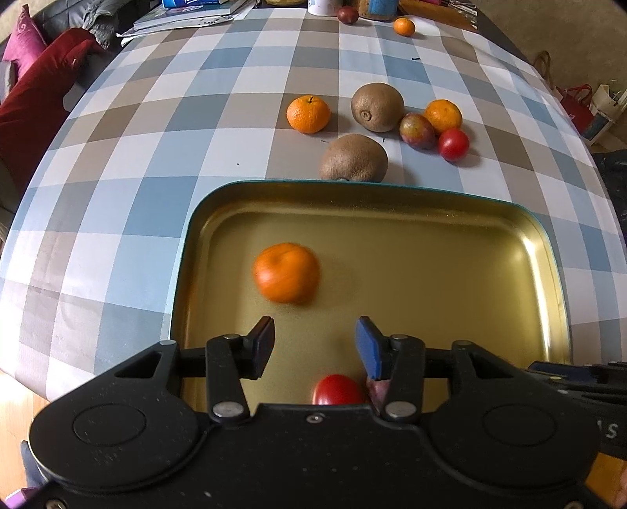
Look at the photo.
Check which of the orange @ [285, 273] and the gold tray @ [544, 250] is farther from the camera.
the gold tray
How wide does the hand have to open to take the orange @ [285, 273], in metres?
about 0.046 m
Between the tomato @ [453, 144] and the plum @ [417, 130], how far is it, in metres?
about 0.040 m
